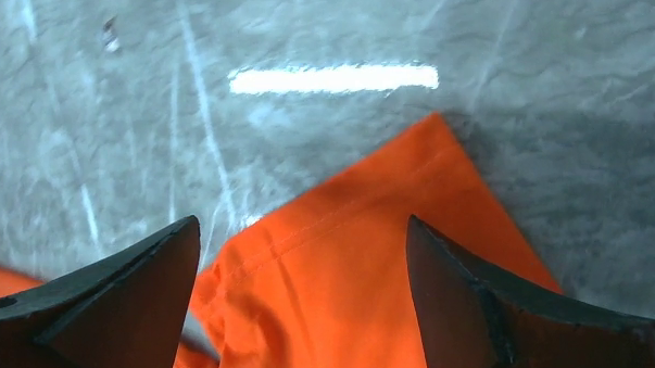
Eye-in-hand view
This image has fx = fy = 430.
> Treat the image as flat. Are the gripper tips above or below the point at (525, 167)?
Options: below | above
below
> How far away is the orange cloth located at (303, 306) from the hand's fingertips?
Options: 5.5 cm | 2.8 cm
5.5 cm
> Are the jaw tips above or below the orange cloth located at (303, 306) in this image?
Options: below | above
above
